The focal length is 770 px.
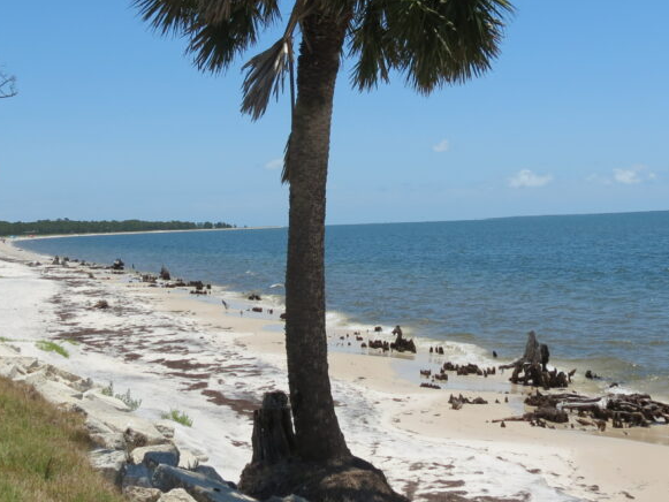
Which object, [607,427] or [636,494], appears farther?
[607,427]

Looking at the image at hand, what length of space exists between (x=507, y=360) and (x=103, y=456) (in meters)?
16.9

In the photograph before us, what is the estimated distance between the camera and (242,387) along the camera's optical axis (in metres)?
17.5

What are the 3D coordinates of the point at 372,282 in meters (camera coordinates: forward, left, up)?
(51.99, -2.57, -2.12)

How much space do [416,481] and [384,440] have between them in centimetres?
247

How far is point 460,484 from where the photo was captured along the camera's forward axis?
11095 mm

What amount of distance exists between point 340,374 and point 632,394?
7.11 metres

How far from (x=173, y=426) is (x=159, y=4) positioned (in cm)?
598

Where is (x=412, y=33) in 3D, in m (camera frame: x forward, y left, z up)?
(8.11, -0.83, 2.30)

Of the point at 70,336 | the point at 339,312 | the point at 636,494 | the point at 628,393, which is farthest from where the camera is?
the point at 339,312

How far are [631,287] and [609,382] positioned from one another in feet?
82.5

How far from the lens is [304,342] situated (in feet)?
26.7

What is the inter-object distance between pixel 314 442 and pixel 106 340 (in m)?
18.7

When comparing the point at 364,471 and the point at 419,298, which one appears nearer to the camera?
the point at 364,471

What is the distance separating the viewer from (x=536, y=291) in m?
41.3

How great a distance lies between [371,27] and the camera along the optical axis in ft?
29.3

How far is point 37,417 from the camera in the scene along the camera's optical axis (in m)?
8.67

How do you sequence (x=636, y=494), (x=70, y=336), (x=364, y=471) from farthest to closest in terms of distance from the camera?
(x=70, y=336), (x=636, y=494), (x=364, y=471)

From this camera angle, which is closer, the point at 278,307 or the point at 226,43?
the point at 226,43

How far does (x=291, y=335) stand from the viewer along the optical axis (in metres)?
8.19

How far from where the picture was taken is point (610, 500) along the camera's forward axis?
11.0 meters

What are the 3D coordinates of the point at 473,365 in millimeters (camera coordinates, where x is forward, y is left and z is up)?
(20751, -3745, -3073)

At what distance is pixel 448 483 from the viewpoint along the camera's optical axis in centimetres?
1114
